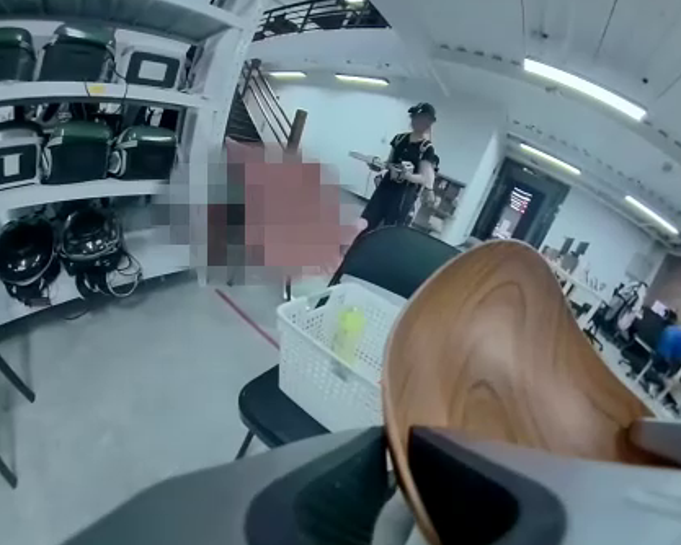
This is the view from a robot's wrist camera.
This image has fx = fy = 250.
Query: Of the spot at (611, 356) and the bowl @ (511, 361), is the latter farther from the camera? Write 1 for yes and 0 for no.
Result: 0
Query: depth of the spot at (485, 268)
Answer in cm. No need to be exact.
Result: 15cm
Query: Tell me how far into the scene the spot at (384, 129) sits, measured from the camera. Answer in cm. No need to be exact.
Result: 430cm
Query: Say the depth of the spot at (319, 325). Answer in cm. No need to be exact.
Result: 58cm
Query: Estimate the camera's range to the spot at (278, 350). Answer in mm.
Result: 1201mm
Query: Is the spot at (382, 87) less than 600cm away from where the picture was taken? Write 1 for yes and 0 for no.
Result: 1
